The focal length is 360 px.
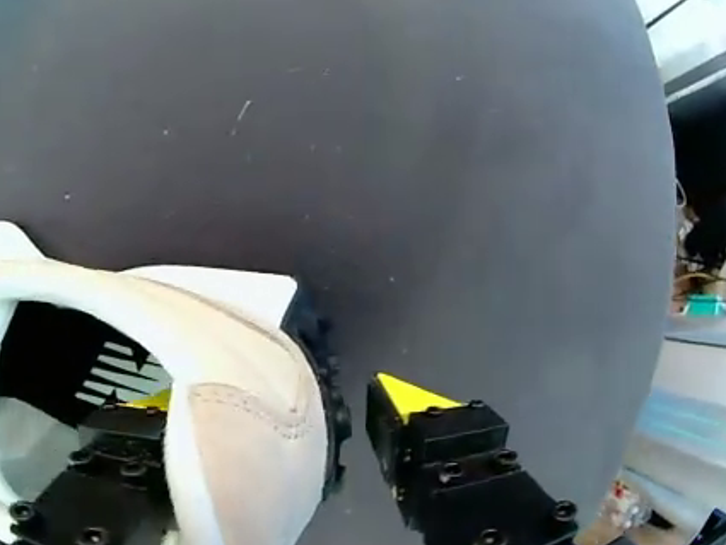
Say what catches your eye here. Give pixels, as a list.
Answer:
- white shoe (214, 335)

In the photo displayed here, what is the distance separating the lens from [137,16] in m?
0.14

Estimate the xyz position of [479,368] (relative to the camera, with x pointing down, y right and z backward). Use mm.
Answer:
(51, 63, -181)

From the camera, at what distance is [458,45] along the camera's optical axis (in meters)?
0.18

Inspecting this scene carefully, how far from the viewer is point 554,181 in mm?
193

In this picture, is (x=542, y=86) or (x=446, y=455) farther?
(x=542, y=86)

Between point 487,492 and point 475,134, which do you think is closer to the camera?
point 487,492

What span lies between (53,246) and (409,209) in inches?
7.08

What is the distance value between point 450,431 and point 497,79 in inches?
7.67

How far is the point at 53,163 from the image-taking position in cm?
12.9

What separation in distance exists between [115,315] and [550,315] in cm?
20.9

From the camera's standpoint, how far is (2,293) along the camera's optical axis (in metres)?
0.06

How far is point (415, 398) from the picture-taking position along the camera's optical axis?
10.0 centimetres

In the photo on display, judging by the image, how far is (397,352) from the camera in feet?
0.56

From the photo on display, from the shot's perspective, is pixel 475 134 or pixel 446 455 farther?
pixel 475 134

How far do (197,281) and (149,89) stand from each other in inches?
4.24

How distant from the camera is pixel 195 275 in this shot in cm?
12.5

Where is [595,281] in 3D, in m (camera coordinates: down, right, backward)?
(0.009, 0.154, -0.201)
